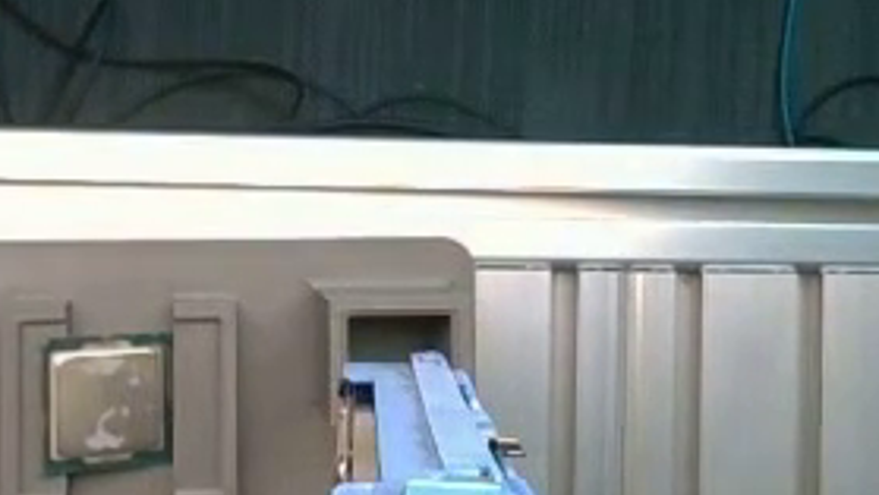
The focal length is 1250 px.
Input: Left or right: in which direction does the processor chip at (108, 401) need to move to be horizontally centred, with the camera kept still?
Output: right
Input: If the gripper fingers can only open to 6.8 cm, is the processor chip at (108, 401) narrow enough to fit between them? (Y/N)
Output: Y
